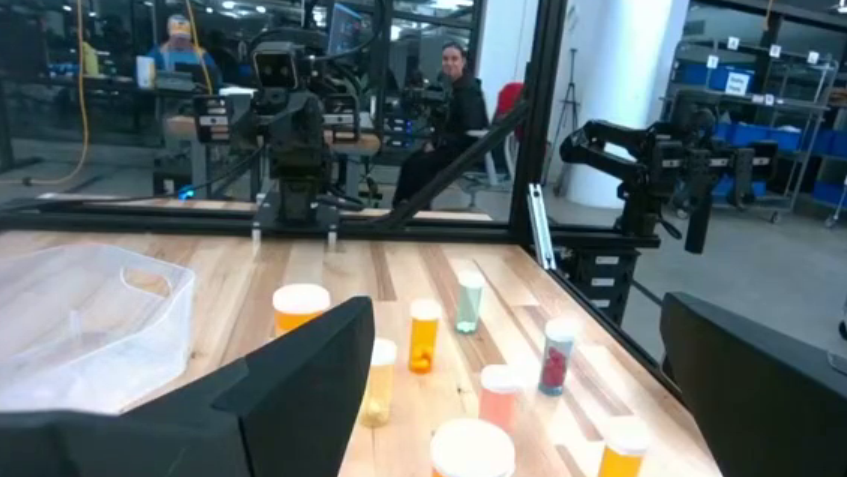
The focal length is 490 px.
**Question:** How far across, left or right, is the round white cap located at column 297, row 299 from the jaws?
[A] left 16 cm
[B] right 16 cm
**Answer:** A

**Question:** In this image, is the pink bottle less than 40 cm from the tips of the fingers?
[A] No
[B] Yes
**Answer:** B

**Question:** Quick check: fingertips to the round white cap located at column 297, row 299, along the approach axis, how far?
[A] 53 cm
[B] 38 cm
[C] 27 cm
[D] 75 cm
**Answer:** C

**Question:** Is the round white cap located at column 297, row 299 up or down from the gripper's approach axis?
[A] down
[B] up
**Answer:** A

